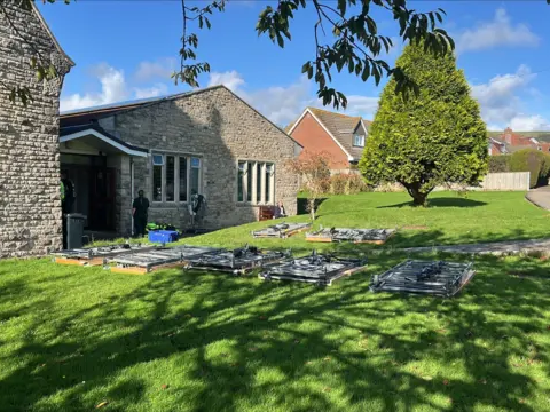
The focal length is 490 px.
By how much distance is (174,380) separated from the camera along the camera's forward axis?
13.7 ft

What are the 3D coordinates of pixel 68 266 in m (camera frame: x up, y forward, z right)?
(-1.29, 10.31, -4.44)

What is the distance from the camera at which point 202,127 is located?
1977 cm

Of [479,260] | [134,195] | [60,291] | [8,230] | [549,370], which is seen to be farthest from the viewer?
[134,195]

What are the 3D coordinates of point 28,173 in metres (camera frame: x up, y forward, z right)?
(0.81, 11.91, -6.14)

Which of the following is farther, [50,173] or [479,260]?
[50,173]

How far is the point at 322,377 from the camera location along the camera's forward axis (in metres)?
4.20

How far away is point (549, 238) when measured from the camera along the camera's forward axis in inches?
449

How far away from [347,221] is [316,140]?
29.6m

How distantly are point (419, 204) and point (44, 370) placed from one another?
18368 mm

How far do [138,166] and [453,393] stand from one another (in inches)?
579

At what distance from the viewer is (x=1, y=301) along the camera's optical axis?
744 centimetres

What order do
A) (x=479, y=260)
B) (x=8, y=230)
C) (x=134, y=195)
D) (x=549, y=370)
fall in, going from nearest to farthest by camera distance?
(x=549, y=370) < (x=479, y=260) < (x=8, y=230) < (x=134, y=195)

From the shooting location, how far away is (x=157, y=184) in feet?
59.5

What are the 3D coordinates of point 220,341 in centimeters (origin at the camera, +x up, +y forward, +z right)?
(-143, 510, -57)

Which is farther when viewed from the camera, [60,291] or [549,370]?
[60,291]

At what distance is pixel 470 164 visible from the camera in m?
18.7

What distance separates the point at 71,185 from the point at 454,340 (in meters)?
12.1

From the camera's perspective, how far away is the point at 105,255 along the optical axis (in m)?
10.3

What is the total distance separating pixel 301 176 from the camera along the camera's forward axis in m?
24.8

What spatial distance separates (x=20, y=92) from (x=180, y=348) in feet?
9.43

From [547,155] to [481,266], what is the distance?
42758mm

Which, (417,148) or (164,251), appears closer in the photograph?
(164,251)
